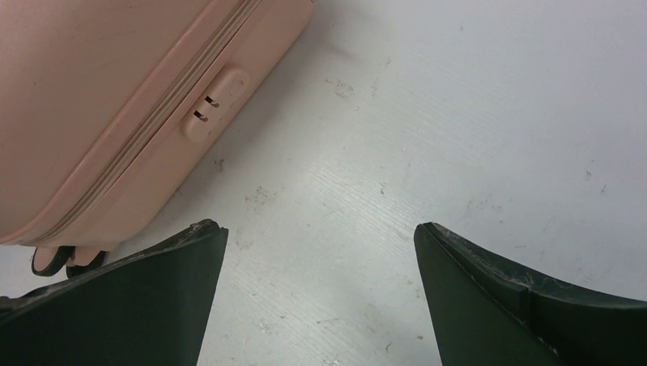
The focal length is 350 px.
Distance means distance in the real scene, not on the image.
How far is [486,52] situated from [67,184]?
38.4cm

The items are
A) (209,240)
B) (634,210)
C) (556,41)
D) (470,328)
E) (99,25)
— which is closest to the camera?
(470,328)

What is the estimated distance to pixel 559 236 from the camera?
286mm

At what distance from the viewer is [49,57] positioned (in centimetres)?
22.1

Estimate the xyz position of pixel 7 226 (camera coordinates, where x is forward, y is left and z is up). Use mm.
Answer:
(260, 236, -32)

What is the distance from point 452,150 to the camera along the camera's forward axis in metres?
0.328

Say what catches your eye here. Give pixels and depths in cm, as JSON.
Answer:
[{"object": "luggage", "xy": [82, 97], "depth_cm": 24.3}, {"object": "small lock", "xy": [214, 104], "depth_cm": 31.3}, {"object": "scuffed white table", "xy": [471, 113], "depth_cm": 33.0}]

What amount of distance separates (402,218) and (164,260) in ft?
0.846

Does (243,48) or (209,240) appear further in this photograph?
(243,48)

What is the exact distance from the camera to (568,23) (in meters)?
0.324

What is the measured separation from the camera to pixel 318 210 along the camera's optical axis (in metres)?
0.351

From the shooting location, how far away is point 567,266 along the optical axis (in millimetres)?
280

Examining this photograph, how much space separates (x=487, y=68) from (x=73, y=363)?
0.369 metres

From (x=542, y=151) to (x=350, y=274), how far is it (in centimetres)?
20.3

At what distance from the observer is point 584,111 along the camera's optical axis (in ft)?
0.993

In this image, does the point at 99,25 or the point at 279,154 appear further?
the point at 279,154

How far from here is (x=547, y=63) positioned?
321 mm

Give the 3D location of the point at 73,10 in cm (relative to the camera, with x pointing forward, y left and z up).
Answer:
(21.7, 15.5, 10.7)
